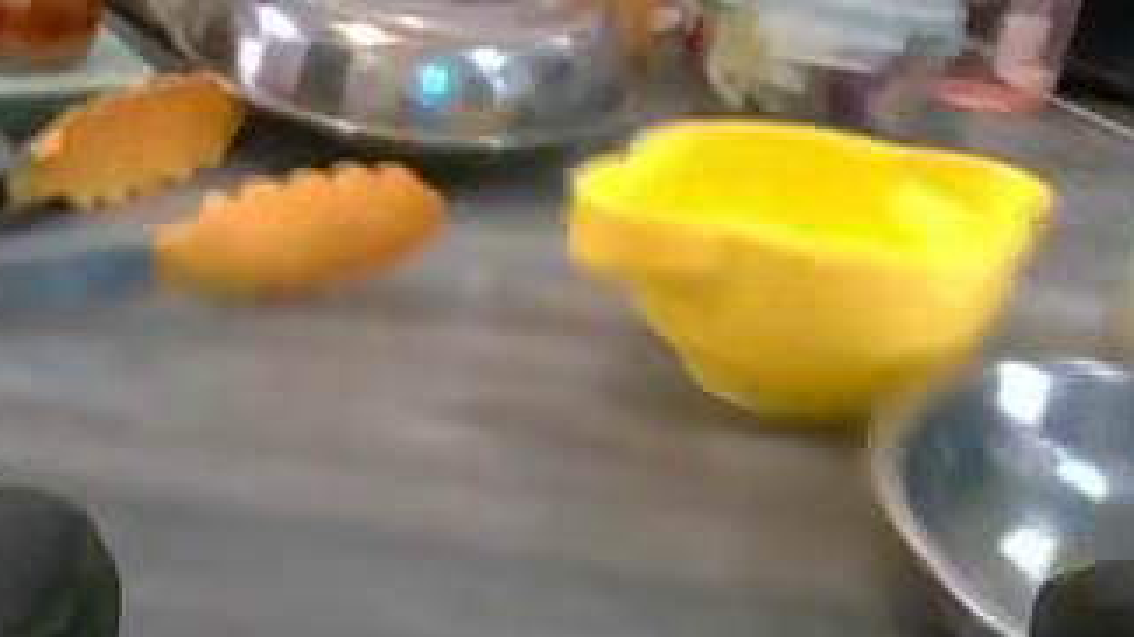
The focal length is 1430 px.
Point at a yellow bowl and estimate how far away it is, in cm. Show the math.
Position in the image: (817, 274)
Opposite edges: (572, 231), (1003, 310)
Span in the image = √((1003 - 572)² + (310 - 231)²) = 438 px
Physical span ≈ 10.7 cm
Depth = focal length × physical span / span in the image = 1430 × 10.7 / 438 = 34.9 cm
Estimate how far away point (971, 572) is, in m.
0.304
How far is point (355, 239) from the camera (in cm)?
40.0
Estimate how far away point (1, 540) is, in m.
0.089
